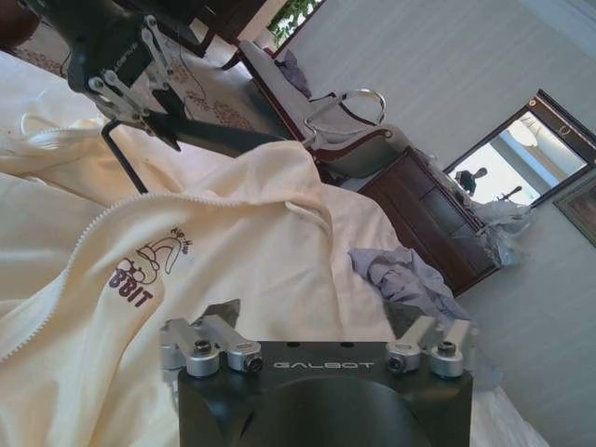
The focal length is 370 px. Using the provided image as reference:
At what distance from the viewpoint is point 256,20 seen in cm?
453.0

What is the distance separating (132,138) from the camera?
56.8 cm

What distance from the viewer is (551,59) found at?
2782 millimetres

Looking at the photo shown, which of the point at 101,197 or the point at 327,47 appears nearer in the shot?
the point at 101,197

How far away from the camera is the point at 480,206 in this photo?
2.68 m

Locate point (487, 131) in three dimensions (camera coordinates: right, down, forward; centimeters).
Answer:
(159.4, -77.6, 298.0)

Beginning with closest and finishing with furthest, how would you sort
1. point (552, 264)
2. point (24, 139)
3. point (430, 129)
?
point (24, 139) < point (552, 264) < point (430, 129)

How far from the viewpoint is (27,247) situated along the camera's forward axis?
0.31 meters

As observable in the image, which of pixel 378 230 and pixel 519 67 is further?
pixel 519 67

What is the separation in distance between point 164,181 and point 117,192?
0.12 meters

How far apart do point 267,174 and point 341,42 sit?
393.2 centimetres

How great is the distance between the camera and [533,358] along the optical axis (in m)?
2.72

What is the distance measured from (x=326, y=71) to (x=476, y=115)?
1568 millimetres

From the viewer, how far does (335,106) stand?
361.1cm

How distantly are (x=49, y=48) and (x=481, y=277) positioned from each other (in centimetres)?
283.2

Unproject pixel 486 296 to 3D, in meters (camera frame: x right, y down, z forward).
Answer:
(1.549, 0.564, 2.912)

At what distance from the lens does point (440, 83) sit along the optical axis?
125.71 inches
